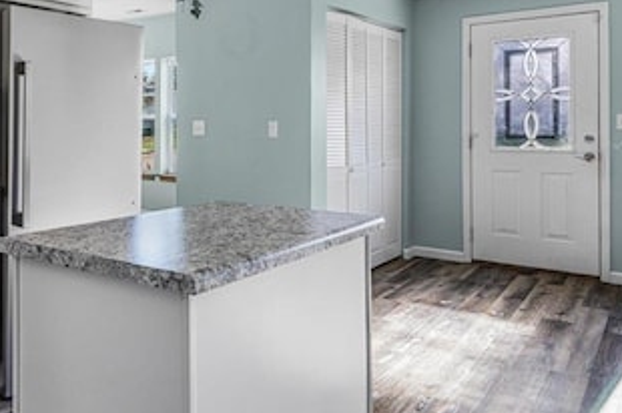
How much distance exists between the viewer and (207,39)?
14.7ft

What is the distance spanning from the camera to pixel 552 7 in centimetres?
511

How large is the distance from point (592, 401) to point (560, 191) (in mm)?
2548

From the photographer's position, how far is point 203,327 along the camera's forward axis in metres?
1.35

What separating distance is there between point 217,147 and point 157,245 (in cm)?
311

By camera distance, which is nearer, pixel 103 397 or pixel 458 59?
pixel 103 397

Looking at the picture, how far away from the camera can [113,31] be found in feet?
9.46

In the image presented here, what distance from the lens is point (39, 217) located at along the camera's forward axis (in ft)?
8.51

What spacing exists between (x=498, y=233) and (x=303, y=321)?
414cm

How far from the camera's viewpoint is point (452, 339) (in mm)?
3775

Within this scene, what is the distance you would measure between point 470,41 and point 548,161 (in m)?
1.14

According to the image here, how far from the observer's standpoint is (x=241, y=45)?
14.3 ft

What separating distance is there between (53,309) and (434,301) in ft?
10.9

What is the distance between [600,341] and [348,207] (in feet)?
5.74

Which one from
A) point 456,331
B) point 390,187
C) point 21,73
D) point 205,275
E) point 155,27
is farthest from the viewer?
point 155,27

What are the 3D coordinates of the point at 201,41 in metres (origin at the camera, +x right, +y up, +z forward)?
(-0.80, 1.21, 4.51)

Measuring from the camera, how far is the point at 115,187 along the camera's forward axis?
2.99 metres

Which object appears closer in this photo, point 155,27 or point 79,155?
point 79,155

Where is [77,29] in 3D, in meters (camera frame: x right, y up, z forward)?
(-1.06, 0.81, 2.71)

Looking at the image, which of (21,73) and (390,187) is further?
(390,187)

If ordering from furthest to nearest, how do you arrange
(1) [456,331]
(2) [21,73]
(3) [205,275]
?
(1) [456,331] → (2) [21,73] → (3) [205,275]

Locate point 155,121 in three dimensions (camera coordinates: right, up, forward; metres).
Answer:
(-1.82, 0.99, 7.19)

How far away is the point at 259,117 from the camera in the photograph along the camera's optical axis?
4354 mm
